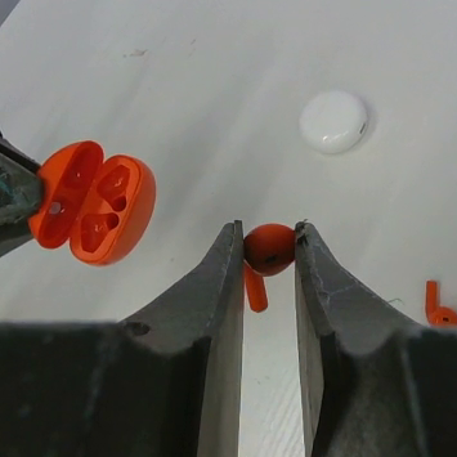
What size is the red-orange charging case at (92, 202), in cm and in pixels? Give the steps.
Physical size ≈ 4.5 cm
Edge pixels: (44, 185), (147, 223)
Size in the image = √((147 − 44)² + (223 − 185)²) = 110 px
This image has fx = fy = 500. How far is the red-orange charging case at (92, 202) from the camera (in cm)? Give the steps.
Depth = focal length × physical size ÷ size in the image = 500 × 4.5 ÷ 110 = 20.5 cm
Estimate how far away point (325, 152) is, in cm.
36.0
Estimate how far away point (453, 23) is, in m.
0.37
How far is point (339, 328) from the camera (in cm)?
7.4
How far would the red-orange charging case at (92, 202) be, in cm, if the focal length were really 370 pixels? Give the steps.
Depth = focal length × physical size ÷ size in the image = 370 × 4.5 ÷ 110 = 15.1 cm
